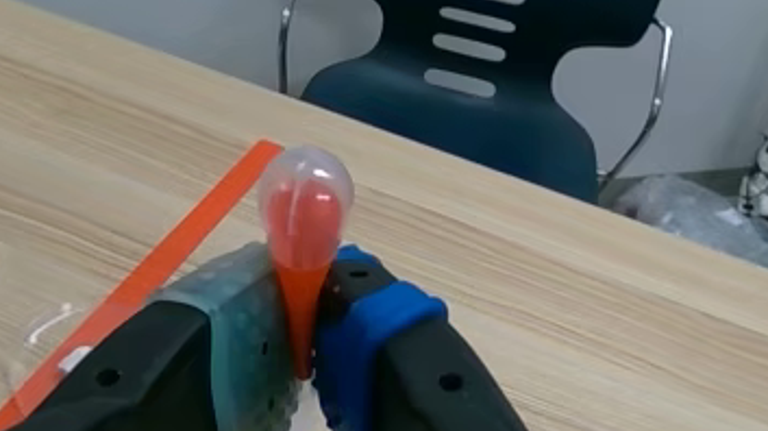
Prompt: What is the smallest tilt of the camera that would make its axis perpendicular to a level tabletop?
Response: 51 deg.

